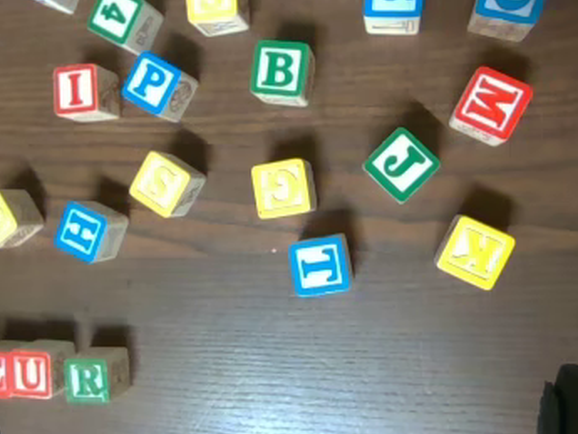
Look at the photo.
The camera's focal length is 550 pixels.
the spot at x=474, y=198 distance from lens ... 31.5 cm
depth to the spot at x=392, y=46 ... 32.2 cm
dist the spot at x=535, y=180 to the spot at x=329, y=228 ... 11.7 cm
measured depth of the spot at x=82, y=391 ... 33.4 cm
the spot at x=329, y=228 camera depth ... 33.1 cm
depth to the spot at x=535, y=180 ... 30.9 cm
